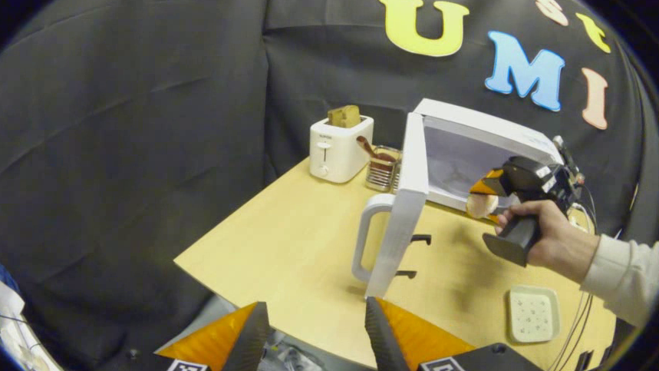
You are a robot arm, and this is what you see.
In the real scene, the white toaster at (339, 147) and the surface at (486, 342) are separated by 636 millimeters, point to point.
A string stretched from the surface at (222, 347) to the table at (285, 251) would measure 428 millimeters.
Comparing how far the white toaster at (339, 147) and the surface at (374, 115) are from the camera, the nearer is the white toaster at (339, 147).
